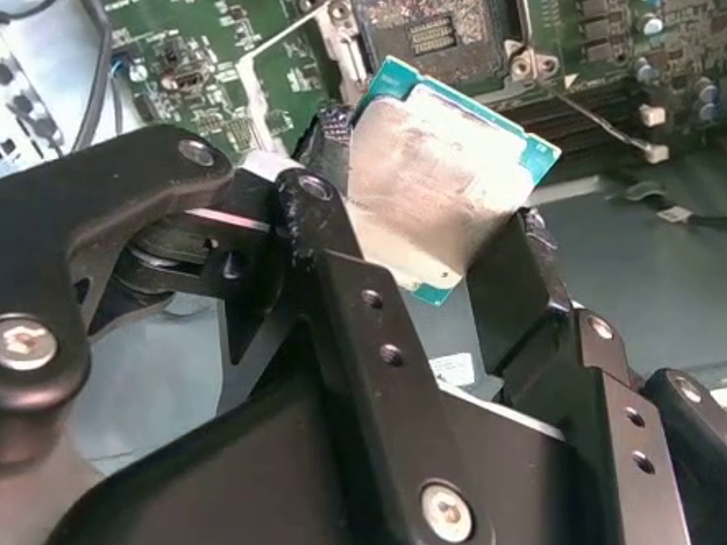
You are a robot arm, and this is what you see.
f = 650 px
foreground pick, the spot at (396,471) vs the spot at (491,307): spot at (396,471)
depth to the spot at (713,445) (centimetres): 10.1
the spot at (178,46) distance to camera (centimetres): 28.8
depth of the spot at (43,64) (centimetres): 30.9
